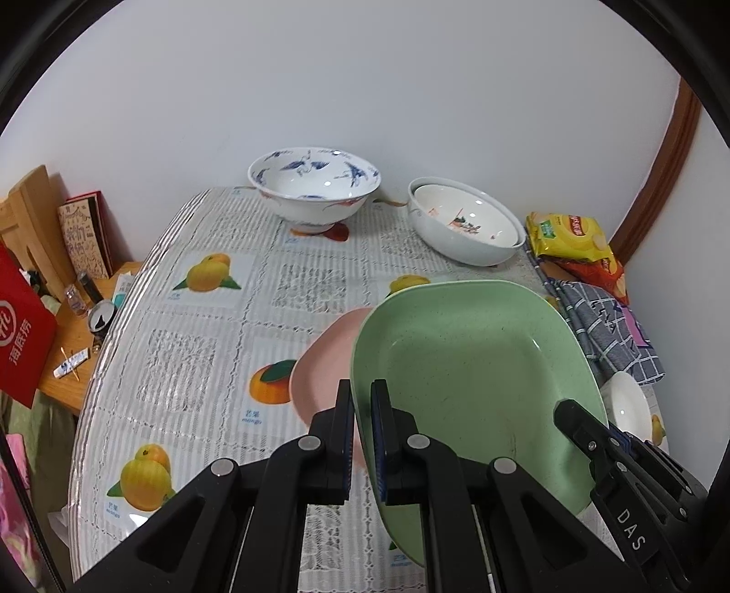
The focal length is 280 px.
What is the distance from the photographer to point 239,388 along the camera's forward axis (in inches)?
8.97

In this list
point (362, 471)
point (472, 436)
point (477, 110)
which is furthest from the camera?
point (477, 110)

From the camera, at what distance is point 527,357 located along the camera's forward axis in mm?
153

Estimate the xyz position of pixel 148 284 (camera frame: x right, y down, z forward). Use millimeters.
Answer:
(-263, -41, 274)

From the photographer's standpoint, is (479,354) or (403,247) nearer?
(479,354)

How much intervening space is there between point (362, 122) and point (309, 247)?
9.14 inches

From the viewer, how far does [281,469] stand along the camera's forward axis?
0.213 ft

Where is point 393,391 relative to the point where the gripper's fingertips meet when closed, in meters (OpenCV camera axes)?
(0.017, 0.003, 0.009)

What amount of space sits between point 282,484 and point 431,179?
0.480 metres

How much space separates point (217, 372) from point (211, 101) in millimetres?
429

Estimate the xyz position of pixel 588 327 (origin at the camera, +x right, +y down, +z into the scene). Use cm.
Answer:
(33.4, 1.4, 31.2)

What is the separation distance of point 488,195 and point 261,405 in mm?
519

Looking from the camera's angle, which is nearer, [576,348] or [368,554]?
[576,348]

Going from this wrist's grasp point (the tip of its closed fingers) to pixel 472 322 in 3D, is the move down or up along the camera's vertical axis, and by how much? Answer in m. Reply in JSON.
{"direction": "up", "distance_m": 0.032}

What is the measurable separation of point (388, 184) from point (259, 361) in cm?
37.5

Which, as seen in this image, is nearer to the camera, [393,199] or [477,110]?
[477,110]

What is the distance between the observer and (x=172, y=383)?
0.214m

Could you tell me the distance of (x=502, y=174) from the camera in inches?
16.98

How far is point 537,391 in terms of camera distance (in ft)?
0.470

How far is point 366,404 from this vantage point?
118mm

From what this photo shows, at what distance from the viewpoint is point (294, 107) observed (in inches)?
13.52

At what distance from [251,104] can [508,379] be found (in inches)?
19.51

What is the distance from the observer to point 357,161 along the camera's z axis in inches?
15.15

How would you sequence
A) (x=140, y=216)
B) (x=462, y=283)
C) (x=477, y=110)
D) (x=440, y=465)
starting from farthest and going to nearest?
(x=140, y=216) > (x=477, y=110) > (x=462, y=283) > (x=440, y=465)

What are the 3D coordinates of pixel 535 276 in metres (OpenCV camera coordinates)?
(0.309, -0.073, 0.425)

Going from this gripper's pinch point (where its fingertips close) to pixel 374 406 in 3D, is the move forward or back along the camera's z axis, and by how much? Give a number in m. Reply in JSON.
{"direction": "back", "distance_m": 0.029}

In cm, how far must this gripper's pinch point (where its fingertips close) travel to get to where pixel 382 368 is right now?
1.8
